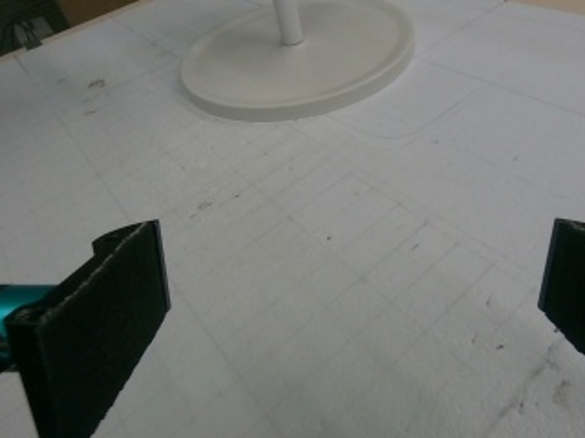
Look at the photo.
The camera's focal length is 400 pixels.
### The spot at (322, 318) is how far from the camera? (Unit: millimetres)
179 millimetres.

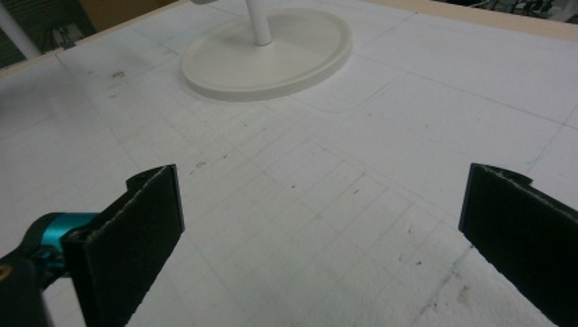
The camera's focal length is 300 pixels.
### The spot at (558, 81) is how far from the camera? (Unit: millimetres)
251 millimetres.

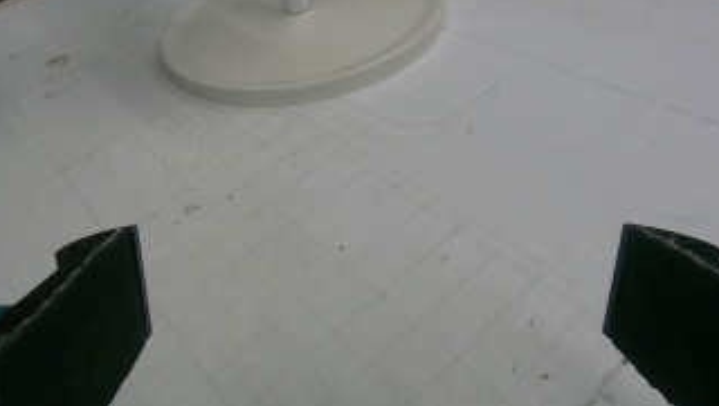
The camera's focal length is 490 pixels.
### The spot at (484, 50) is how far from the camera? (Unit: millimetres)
315 millimetres.

